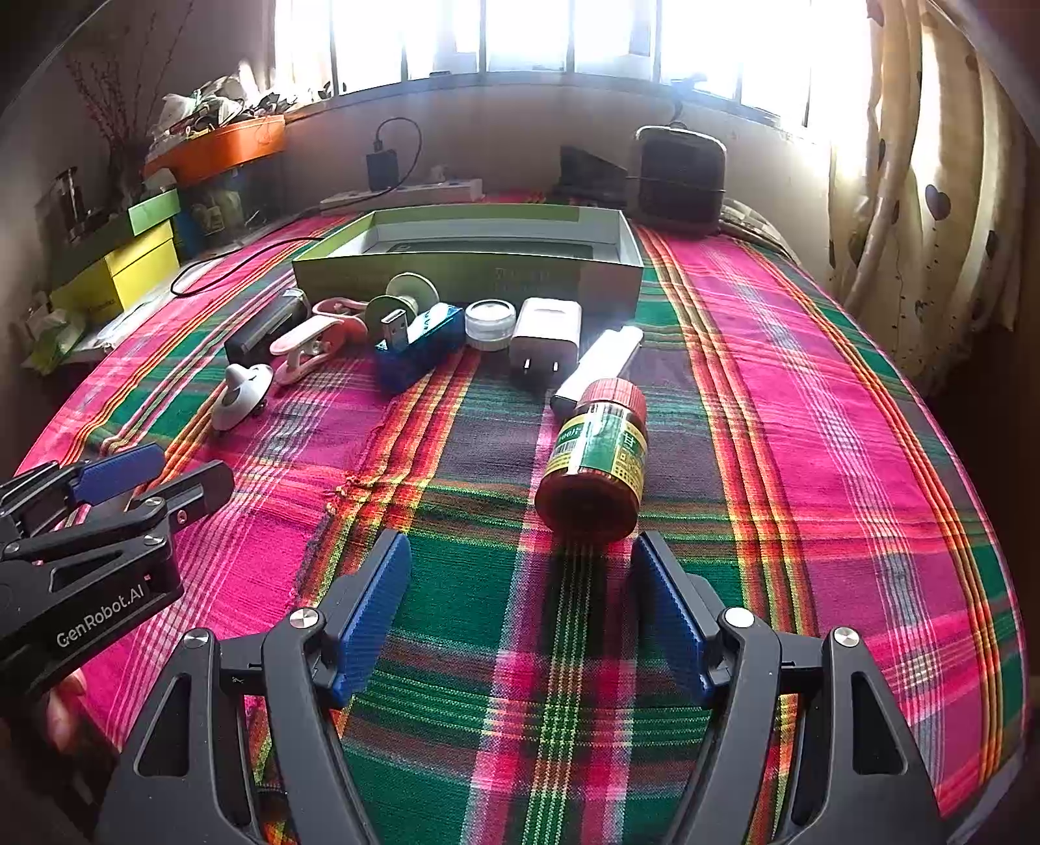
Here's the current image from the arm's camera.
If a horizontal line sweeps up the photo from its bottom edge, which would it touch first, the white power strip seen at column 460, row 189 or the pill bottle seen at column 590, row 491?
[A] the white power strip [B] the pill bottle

[B]

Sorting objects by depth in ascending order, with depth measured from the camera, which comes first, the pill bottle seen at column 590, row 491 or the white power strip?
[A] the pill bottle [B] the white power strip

[A]

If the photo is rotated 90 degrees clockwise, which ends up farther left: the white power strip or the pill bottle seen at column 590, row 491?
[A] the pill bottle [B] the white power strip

[A]

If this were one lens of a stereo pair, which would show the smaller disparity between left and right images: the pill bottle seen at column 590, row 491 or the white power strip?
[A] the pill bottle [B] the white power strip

[B]

